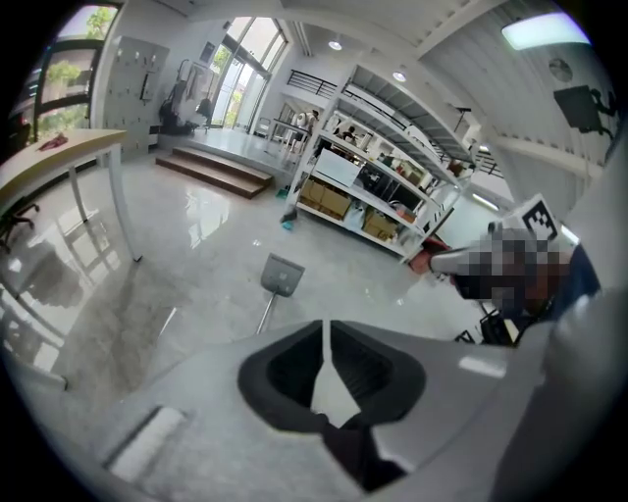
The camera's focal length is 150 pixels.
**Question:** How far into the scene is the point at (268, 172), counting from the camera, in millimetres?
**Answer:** approx. 1973 mm

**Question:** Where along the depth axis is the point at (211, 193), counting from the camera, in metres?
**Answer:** approx. 1.353 m

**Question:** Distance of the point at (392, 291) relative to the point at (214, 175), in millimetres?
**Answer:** approx. 2503 mm

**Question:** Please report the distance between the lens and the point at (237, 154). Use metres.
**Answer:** approx. 1.822 m

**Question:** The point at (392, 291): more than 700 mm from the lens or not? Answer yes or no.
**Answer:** yes

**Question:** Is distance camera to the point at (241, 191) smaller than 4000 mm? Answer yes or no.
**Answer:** yes

